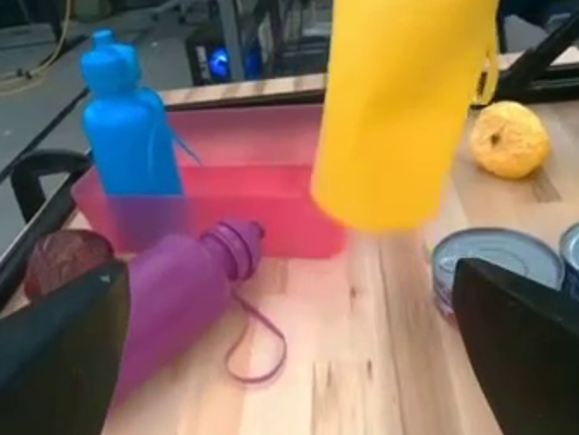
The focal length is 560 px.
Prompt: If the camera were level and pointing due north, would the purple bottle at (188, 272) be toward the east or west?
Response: west

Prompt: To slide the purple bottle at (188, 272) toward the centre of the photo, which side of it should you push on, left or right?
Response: left

